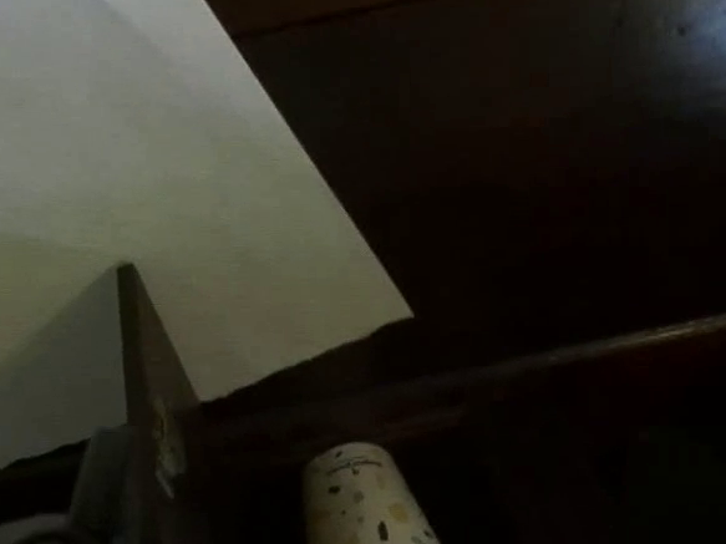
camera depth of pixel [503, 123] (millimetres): 440
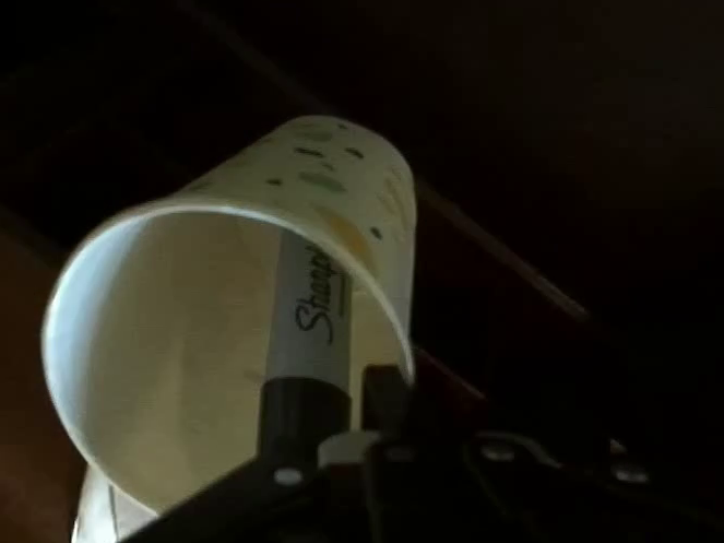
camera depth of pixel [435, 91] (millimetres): 492
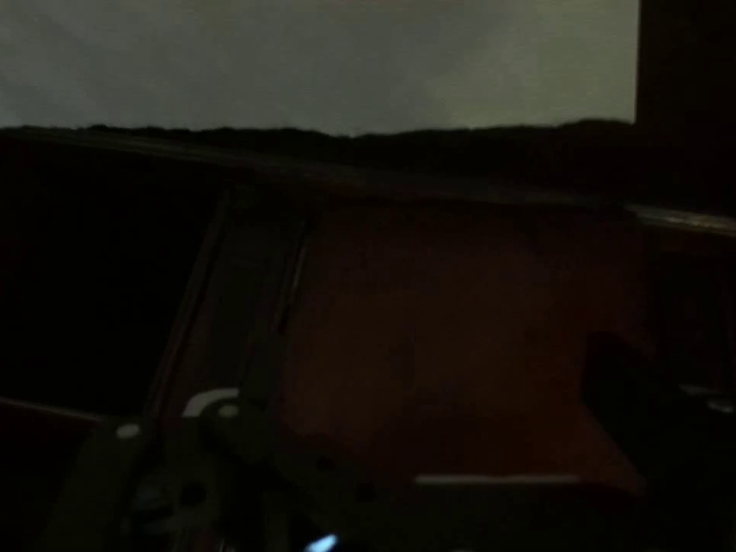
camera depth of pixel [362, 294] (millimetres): 254
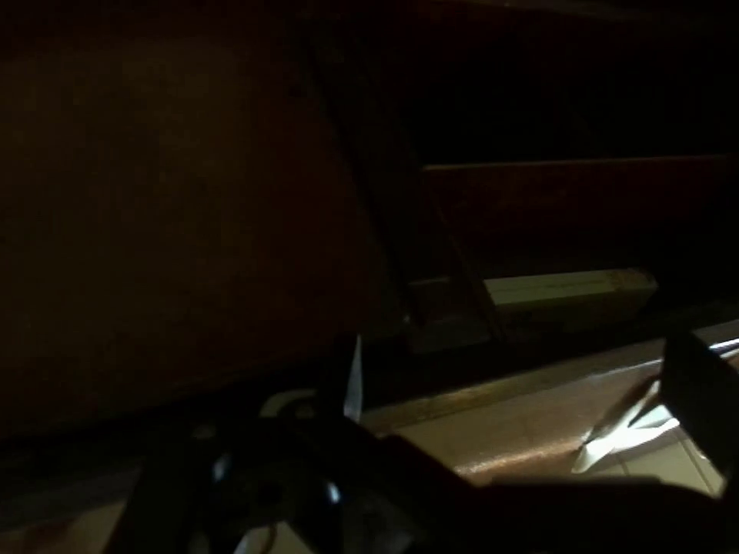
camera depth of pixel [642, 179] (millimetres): 335
